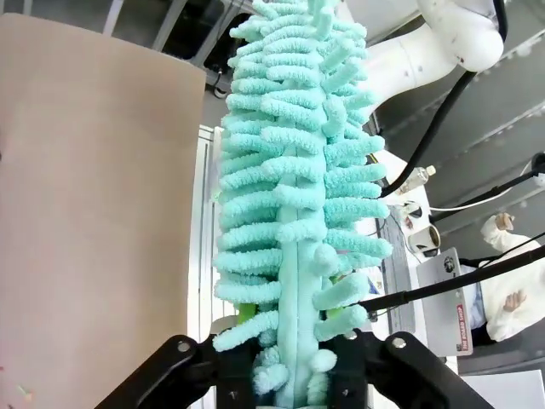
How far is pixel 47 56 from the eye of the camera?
0.521 meters

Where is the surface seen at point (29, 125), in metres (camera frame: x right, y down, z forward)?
(-0.502, -0.190, 0.453)

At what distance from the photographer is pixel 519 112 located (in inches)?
62.77

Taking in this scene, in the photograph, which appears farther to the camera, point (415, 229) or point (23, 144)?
point (415, 229)

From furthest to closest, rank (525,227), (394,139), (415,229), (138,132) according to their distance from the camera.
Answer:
(394,139) → (525,227) → (415,229) → (138,132)

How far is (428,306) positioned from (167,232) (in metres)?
0.812

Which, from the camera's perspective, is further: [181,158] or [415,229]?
[415,229]

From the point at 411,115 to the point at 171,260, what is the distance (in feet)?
8.109

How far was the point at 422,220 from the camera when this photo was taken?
117.4 centimetres

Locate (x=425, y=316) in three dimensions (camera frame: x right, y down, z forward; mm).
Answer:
(478, 314, 893)

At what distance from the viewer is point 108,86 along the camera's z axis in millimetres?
612

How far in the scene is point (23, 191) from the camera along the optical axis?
412 millimetres

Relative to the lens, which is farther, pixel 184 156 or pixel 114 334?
pixel 184 156

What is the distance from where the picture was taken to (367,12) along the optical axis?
173.6 cm

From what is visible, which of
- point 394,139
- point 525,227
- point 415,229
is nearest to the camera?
point 415,229

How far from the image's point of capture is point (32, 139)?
1.482 ft

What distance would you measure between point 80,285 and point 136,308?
104 millimetres

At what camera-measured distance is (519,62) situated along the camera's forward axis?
1.530 meters

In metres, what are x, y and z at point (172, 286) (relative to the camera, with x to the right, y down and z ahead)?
(-0.193, 0.121, 0.528)

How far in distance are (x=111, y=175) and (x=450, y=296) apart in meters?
0.974

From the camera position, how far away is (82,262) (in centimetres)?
44.3

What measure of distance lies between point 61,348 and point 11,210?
0.818 feet

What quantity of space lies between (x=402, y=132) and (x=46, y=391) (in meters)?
2.779
